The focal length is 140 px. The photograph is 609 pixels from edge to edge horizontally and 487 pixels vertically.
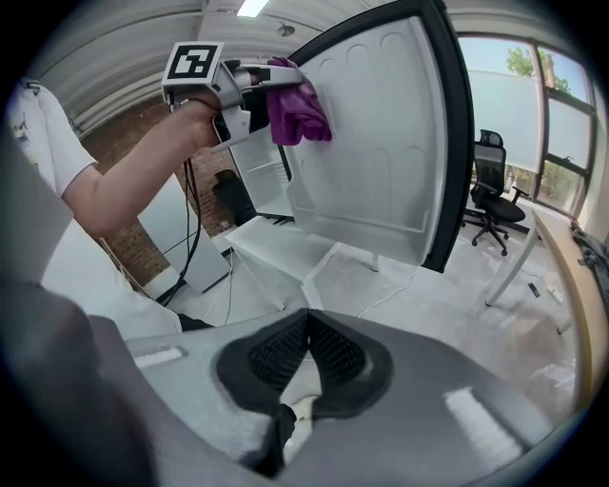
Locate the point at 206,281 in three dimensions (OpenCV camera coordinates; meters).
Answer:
(-1.047, 0.414, 1.262)

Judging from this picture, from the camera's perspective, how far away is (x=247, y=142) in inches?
21.45

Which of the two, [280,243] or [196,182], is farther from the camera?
[196,182]

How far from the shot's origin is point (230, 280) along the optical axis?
134.7cm

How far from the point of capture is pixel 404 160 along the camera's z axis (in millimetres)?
163

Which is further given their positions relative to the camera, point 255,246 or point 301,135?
point 255,246

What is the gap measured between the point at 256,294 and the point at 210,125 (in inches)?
47.10

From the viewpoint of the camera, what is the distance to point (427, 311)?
26.09 inches

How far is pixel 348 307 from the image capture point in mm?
846

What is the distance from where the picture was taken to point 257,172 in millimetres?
617

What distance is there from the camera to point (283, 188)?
28.64 inches

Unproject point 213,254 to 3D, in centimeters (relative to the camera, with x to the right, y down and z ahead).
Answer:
(-94.7, 13.8, 128.2)

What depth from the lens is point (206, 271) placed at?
1.247 m

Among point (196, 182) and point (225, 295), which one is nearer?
point (225, 295)

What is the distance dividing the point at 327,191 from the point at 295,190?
3.18 inches

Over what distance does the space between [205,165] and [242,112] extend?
1.883 metres

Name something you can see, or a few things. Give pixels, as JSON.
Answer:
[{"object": "windows", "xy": [533, 96]}]

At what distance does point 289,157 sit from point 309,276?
0.275 metres
